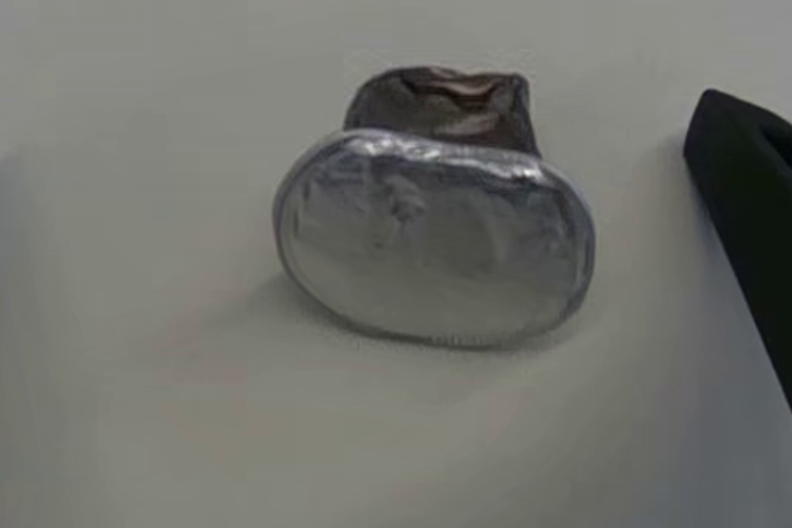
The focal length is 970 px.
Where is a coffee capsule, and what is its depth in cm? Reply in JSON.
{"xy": [435, 227], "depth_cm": 10.6}
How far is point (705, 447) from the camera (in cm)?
11.7
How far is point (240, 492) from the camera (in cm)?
12.0
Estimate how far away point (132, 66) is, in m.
0.144
